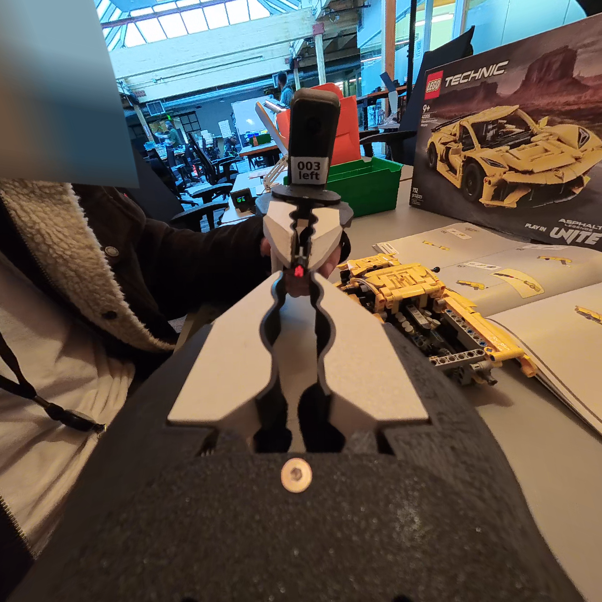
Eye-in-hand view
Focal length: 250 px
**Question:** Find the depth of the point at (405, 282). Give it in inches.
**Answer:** about 10.8 inches

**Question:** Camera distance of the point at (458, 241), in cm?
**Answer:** about 44.9 centimetres

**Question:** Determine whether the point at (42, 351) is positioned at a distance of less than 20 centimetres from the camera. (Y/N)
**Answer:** N

